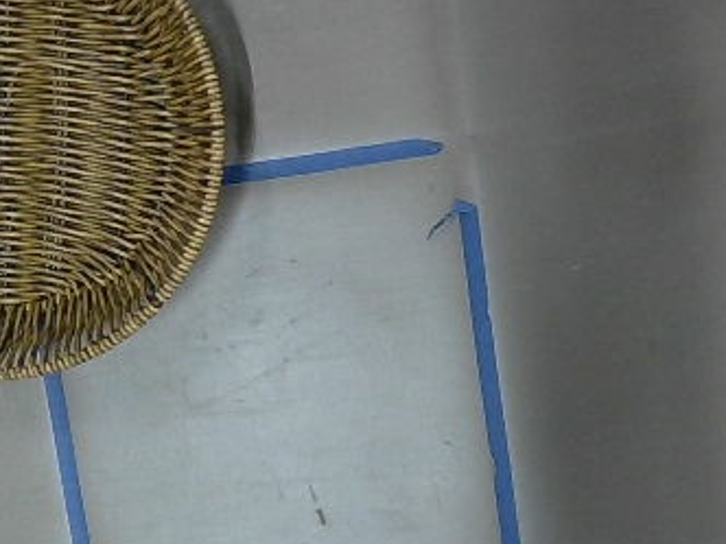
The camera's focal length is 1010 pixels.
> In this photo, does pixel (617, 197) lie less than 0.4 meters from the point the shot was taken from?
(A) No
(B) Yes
(A) No
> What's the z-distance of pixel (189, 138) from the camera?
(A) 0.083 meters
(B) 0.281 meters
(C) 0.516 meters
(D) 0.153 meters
(C) 0.516 meters
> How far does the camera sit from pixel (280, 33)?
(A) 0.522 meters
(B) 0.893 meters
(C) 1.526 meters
(A) 0.522 meters
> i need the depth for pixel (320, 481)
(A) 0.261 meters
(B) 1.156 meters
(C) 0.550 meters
(C) 0.550 meters
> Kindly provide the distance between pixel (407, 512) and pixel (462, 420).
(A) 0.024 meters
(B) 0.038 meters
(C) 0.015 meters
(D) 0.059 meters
(D) 0.059 meters
